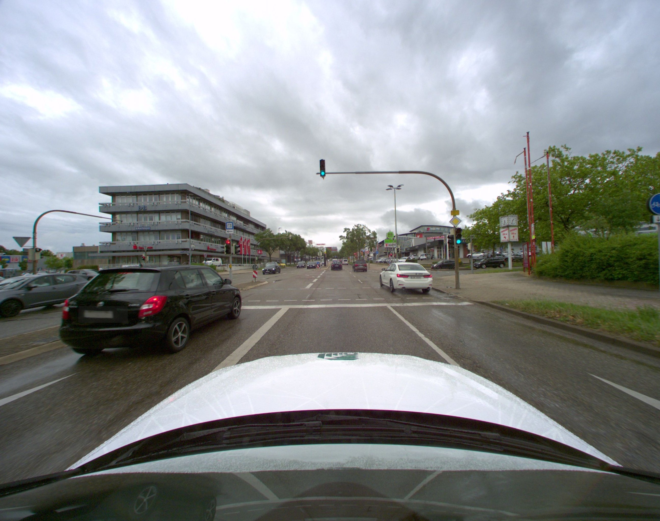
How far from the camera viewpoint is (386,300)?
9177mm

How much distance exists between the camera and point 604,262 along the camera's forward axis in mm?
10326

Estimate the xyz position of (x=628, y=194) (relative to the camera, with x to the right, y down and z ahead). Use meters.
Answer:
(24.53, -5.31, 20.65)

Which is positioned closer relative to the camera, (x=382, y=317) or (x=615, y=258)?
(x=382, y=317)

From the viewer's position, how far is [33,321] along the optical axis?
717 centimetres

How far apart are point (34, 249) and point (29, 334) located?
65.8 ft

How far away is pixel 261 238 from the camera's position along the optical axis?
5791 centimetres

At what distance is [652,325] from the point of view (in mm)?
4433

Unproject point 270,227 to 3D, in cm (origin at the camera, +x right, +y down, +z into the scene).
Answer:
(-1592, -765, 6109)

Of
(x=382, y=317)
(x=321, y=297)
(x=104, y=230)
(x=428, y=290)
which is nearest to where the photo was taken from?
(x=382, y=317)

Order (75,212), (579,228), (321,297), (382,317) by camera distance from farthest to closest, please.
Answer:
(75,212) > (579,228) > (321,297) > (382,317)

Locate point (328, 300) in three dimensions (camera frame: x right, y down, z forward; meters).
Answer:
(-0.25, 1.54, 9.36)

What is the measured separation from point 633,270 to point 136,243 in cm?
6616

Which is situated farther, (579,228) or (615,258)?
(579,228)

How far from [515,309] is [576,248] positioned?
307 inches

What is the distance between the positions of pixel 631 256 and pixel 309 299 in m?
12.5

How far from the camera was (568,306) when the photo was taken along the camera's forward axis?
6131 mm

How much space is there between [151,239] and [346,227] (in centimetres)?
4186

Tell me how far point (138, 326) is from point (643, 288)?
48.9 feet

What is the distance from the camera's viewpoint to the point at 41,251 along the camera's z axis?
57.9 ft

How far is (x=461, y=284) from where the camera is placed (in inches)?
531

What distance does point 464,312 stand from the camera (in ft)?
23.2

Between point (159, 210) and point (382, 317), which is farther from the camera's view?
point (159, 210)
